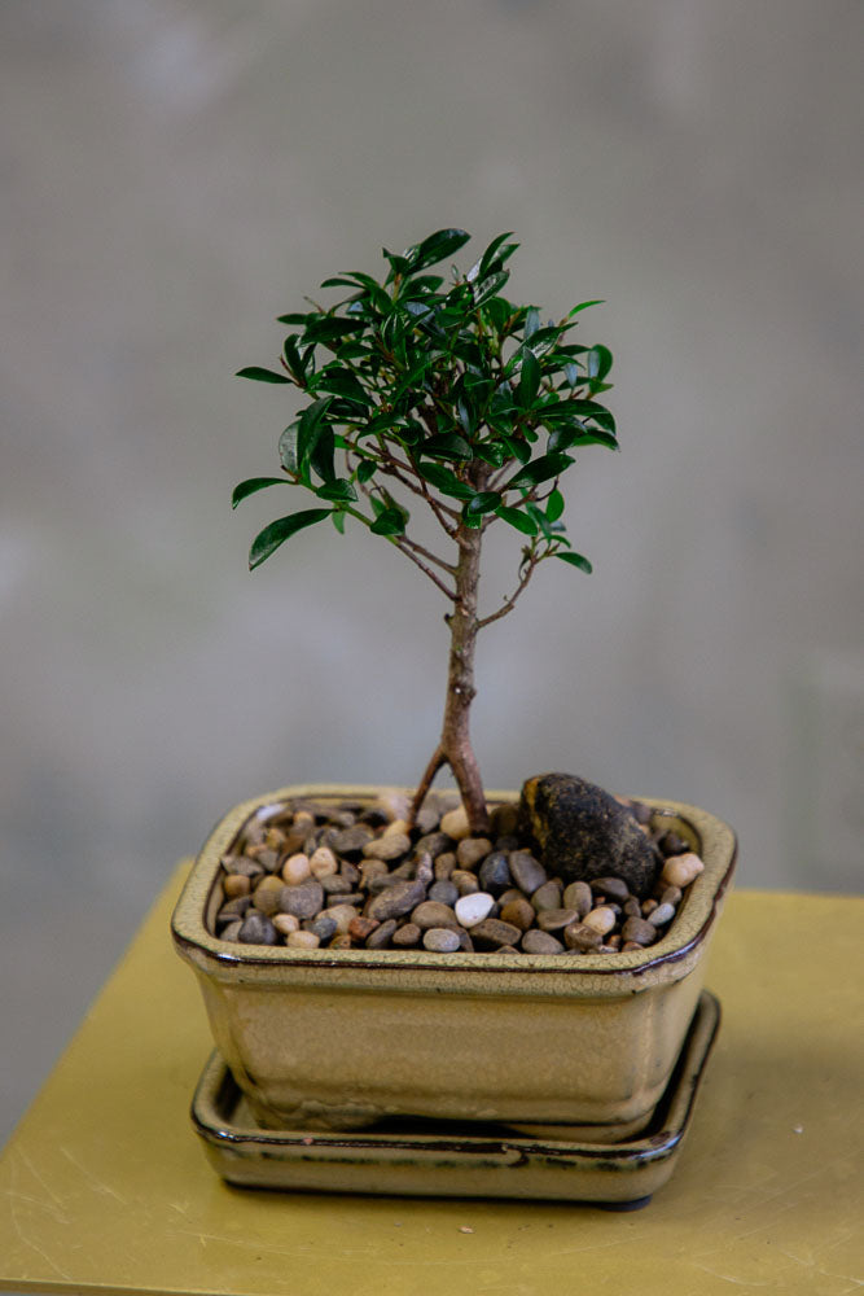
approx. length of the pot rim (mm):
157
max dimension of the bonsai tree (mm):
178
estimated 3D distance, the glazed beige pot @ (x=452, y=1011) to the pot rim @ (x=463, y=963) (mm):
17
